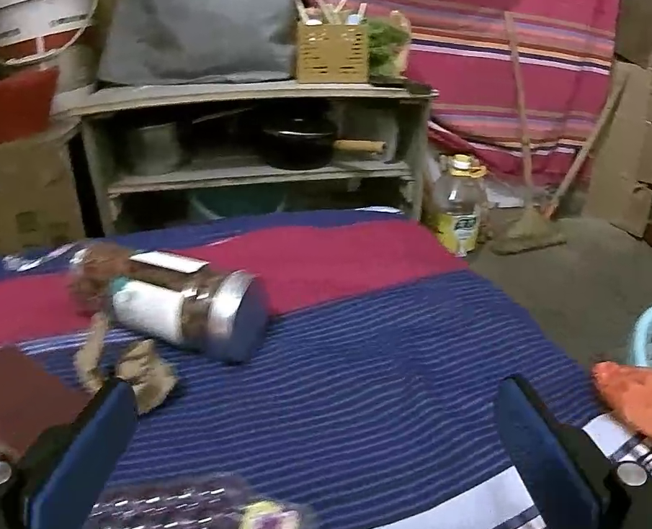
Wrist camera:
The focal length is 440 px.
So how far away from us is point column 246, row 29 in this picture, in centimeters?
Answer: About 82.4 cm.
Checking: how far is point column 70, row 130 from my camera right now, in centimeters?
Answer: About 72.5 cm.
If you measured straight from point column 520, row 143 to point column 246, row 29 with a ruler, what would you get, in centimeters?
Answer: About 104.4 cm.
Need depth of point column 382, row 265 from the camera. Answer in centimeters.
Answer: About 36.5 cm.
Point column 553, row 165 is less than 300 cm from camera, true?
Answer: Yes.
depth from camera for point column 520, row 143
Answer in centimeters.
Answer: About 142.5 cm.
